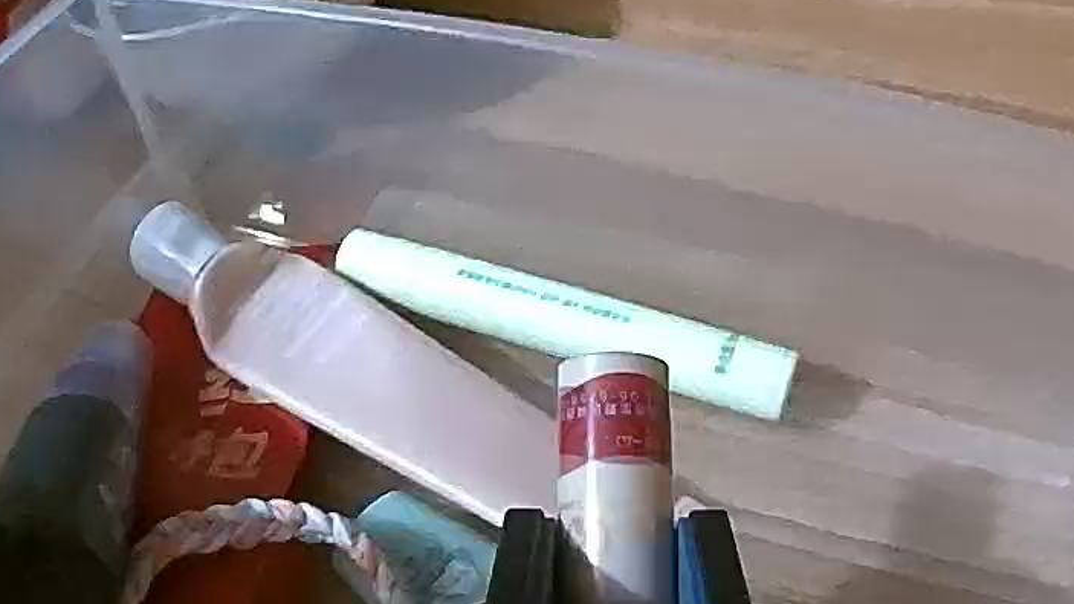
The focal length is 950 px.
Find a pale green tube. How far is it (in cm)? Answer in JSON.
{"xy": [514, 306], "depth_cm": 20.2}
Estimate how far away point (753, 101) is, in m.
0.160
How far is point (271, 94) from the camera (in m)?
0.201
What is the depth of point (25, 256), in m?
0.197
